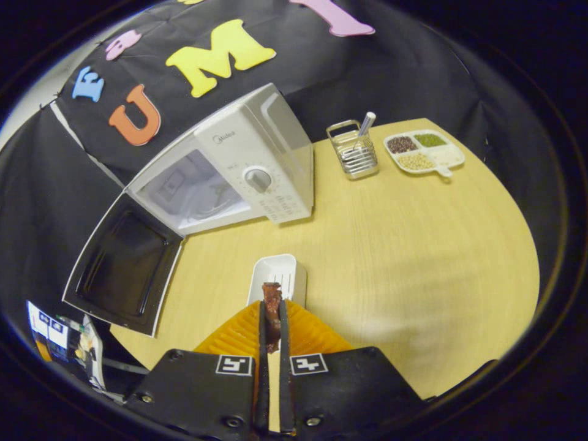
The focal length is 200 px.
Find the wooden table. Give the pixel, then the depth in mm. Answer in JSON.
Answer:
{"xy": [410, 257], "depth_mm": 239}

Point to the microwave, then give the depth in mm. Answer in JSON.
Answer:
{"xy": [244, 166], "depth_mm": 269}

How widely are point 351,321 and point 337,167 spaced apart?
36.7 centimetres

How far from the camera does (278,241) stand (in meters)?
0.366

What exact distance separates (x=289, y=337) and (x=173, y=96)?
34.10 inches

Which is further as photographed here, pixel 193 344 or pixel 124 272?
pixel 124 272

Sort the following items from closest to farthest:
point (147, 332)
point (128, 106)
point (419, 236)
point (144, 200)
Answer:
1. point (419, 236)
2. point (147, 332)
3. point (144, 200)
4. point (128, 106)

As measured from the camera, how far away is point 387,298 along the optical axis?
21.8cm

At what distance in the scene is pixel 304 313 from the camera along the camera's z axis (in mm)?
119

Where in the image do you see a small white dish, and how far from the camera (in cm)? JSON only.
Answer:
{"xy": [275, 276], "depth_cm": 28.5}

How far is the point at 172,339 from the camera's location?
289 mm

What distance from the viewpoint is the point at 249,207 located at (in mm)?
397

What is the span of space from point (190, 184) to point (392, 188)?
0.584m

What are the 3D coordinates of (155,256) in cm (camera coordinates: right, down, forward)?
(-36.1, 10.9, 41.6)

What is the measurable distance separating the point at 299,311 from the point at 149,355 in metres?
0.478

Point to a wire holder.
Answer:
(353, 154)

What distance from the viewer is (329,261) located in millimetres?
295

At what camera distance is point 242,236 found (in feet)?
1.369

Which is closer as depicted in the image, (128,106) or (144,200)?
(144,200)

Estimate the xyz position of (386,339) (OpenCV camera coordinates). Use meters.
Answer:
(0.120, 0.159, 0.179)

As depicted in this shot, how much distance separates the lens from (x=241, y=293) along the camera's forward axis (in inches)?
12.50
